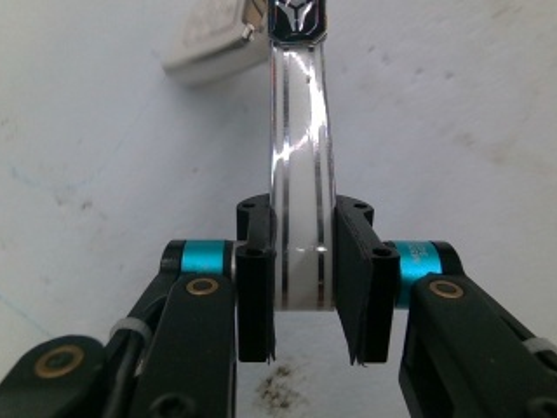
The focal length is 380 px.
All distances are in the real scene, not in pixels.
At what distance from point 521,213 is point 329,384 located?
114 millimetres

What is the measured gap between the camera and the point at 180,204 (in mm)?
180

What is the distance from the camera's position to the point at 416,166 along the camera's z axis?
0.177 metres

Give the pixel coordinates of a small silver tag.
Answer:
[211, 33]

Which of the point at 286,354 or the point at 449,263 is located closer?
the point at 449,263

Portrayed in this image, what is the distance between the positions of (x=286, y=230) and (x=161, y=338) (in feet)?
0.130

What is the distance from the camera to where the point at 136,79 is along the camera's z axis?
7.49 inches

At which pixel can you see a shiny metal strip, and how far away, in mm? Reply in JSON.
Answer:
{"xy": [300, 190], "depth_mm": 88}

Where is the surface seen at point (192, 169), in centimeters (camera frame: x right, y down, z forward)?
(-4.2, -1.9, 18.2)

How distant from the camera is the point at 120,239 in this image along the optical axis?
179 mm

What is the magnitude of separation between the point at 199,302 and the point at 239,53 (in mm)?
132

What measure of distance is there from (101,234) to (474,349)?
16.9 centimetres

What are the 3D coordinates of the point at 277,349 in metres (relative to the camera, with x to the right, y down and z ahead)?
(-0.001, 0.063, 0.169)

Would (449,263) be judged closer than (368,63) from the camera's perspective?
Yes

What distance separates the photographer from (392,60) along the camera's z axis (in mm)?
185

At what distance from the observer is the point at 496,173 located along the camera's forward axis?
0.574ft

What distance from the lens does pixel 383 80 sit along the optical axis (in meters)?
0.184

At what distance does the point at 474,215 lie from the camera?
0.173m

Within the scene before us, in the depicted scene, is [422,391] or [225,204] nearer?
[422,391]
